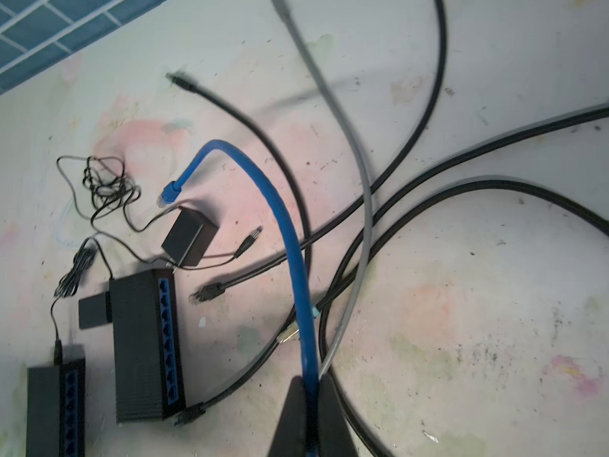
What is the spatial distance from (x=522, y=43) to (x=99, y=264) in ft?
1.656

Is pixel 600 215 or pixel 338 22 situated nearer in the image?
pixel 600 215

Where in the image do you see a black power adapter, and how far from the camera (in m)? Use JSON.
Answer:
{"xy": [189, 238], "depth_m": 0.268}

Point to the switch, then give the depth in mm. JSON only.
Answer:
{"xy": [141, 346], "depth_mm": 270}

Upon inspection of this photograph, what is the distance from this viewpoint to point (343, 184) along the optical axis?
245mm

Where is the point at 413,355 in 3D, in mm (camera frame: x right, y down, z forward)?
(88, 96, 204)

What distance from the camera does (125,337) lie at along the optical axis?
0.279 m

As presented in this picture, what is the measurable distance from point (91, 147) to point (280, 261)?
0.351 meters

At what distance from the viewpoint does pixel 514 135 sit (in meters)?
0.197

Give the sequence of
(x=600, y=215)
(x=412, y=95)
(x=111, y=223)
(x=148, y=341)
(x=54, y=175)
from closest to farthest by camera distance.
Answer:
(x=600, y=215) < (x=412, y=95) < (x=148, y=341) < (x=111, y=223) < (x=54, y=175)

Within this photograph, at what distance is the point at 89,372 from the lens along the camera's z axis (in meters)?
0.329

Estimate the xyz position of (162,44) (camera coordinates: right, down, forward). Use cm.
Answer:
(-19.2, -23.2, 36.6)

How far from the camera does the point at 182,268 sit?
0.981 feet

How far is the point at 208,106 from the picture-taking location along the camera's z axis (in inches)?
12.58

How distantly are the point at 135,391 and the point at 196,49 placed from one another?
1.243 ft

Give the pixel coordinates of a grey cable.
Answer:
[361,163]

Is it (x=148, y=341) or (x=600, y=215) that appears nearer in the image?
(x=600, y=215)

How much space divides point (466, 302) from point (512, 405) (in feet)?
0.233

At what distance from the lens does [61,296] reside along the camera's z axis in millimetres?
337

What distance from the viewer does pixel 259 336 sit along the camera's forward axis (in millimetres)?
253
